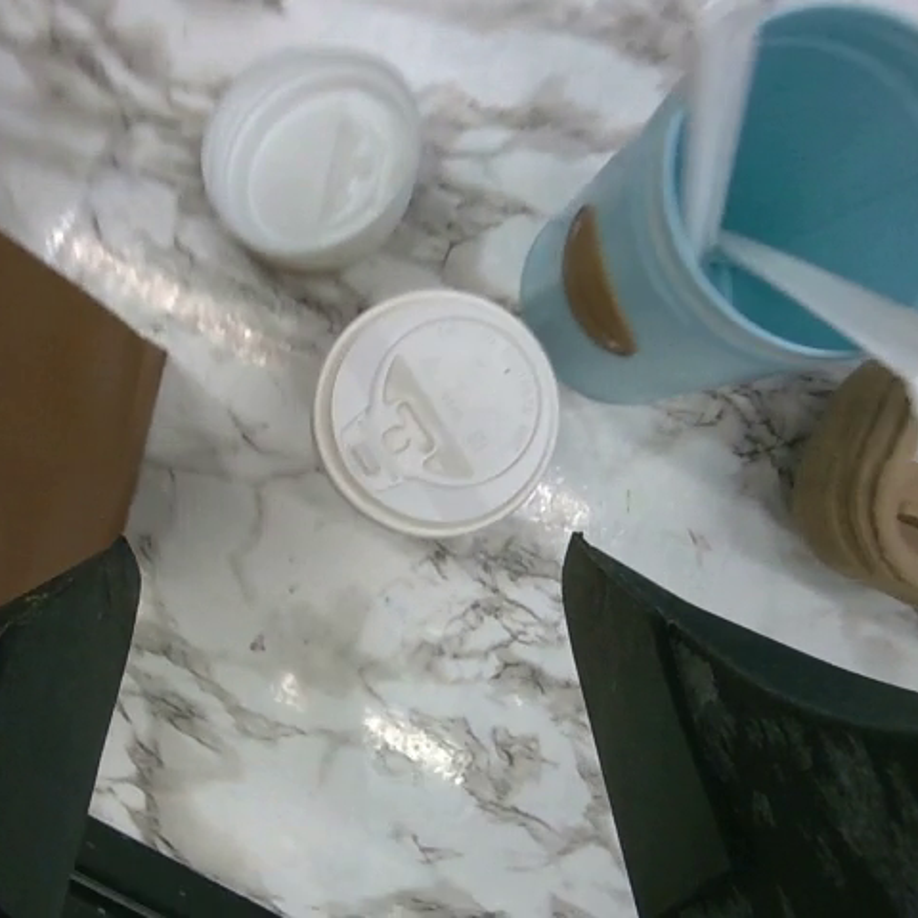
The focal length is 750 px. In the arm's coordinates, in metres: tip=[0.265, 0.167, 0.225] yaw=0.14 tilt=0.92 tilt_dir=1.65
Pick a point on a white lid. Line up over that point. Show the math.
White lid: pixel (438, 400)
Where the gripper would land: (334, 523)
Error right in the image ≈ 0.036 m
Error up in the image ≈ 0.045 m
Image right, in the arm's axes = (cos(yaw), sin(yaw)) = (cos(0.14), sin(0.14)) = (0.990, 0.140)
Image up, in the arm's axes = (-sin(yaw), cos(yaw)) = (-0.140, 0.990)
Move = error right * image right + error up * image up = 0.036 * (0.990, 0.140) + 0.045 * (-0.140, 0.990) = (0.029, 0.050) m
Target = tip + move = (0.265, 0.167) + (0.029, 0.050) = (0.294, 0.217) m
Length of the move = sqrt(0.029^2 + 0.050^2) = 0.058 m
Lined up before moving (within 0.02 m)? 0.058 >= 0.02, so no
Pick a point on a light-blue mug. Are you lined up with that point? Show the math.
Light-blue mug: pixel (859, 167)
Where the gripper would land: (334, 523)
Error right in the image ≈ 0.188 m
Error up in the image ≈ 0.128 m
Image right, in the arm's axes = (cos(yaw), sin(yaw)) = (cos(0.14), sin(0.14)) = (0.990, 0.140)
Image up, in the arm's axes = (-sin(yaw), cos(yaw)) = (-0.140, 0.990)
Move = error right * image right + error up * image up = 0.188 * (0.990, 0.140) + 0.128 * (-0.140, 0.990) = (0.168, 0.153) m
Target = tip + move = (0.265, 0.167) + (0.168, 0.153) = (0.433, 0.320) m
Length of the move = sqrt(0.168^2 + 0.153^2) = 0.227 m
Lined up (within 0.02 m)? 0.227 >= 0.02, so no
